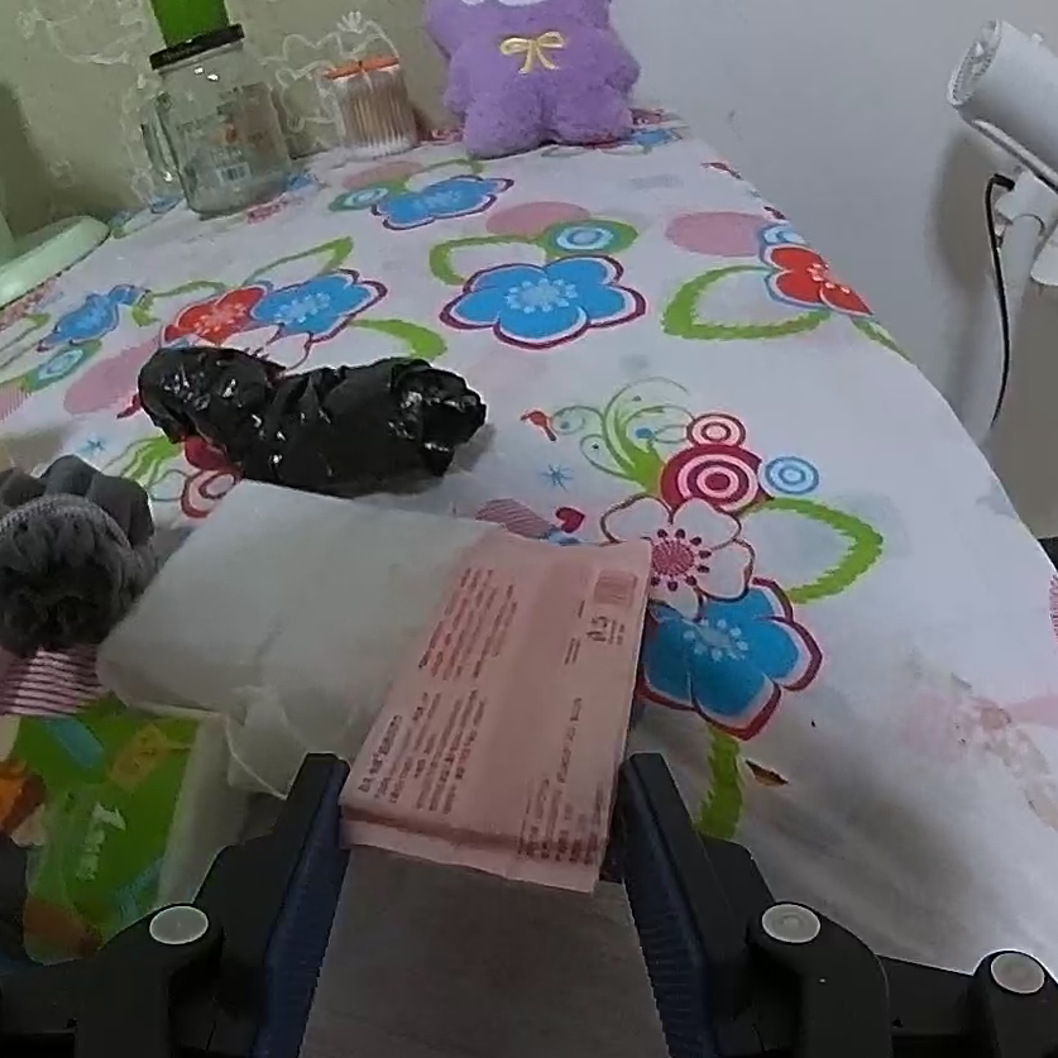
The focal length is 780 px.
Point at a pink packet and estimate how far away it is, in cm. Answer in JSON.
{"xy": [527, 688], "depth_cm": 12.9}
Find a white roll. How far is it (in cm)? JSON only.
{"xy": [300, 584], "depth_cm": 17.0}
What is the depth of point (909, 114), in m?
0.559
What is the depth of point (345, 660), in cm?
15.1
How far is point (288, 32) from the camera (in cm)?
53.5
